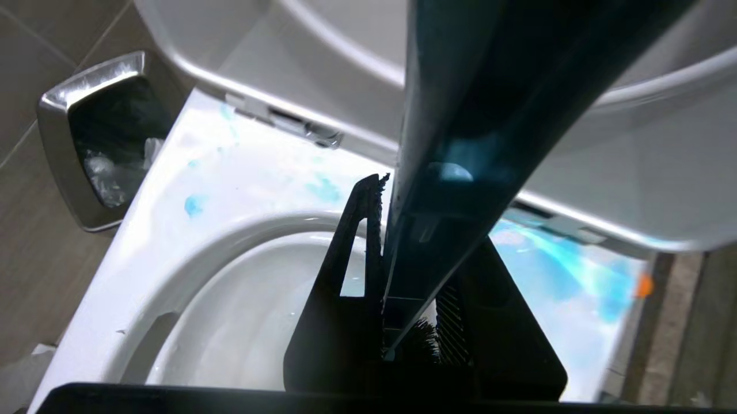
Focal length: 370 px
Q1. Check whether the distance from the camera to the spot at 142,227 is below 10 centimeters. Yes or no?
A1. no

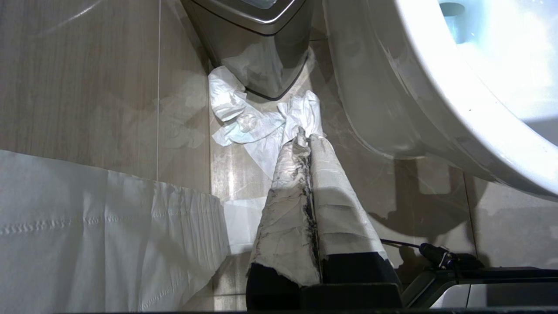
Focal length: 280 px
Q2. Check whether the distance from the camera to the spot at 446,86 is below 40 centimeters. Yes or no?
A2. yes

